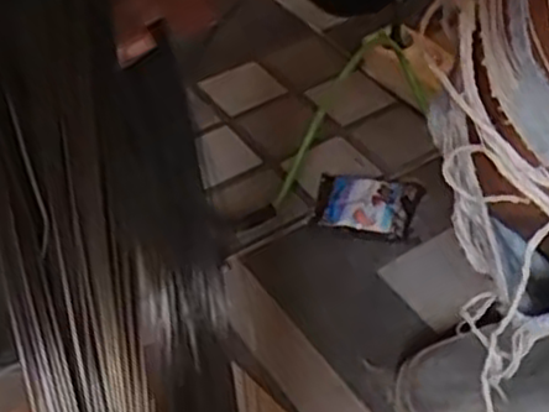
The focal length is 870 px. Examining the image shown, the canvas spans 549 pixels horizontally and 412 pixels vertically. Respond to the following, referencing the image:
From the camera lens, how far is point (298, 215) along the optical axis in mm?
779

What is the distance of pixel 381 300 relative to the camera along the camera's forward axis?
69.3 cm

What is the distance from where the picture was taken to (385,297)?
2.279 feet

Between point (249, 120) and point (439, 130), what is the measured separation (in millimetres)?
622

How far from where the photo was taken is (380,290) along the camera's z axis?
0.700m

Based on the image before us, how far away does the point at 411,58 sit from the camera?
86.8 centimetres

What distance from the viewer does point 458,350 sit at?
1.978 feet

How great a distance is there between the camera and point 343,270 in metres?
0.710

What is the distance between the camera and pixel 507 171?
0.788ft

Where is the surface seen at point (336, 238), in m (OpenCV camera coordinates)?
(0.055, 0.027, 0.736)

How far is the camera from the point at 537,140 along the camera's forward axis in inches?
9.11

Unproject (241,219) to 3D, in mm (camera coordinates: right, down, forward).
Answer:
(-25, 11, 731)

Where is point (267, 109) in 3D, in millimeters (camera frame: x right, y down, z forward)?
(-4, -99, 900)
